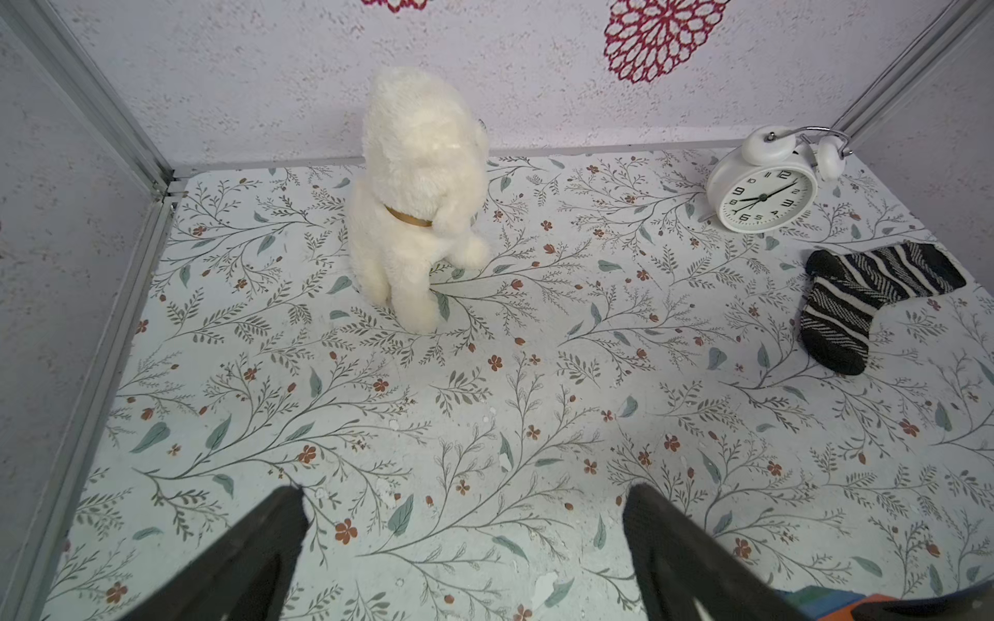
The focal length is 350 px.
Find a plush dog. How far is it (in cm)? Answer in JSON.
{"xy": [419, 199], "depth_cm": 28.1}
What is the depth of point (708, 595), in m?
0.064
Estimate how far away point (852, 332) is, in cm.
42.9
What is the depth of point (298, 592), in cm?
28.5
